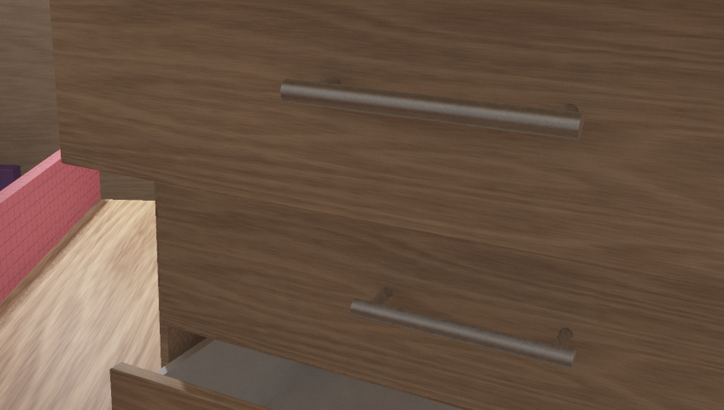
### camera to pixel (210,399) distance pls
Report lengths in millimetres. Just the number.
517

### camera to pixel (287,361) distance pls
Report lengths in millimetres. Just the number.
785

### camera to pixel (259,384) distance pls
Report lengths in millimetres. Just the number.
740

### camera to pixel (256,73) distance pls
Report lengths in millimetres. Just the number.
400

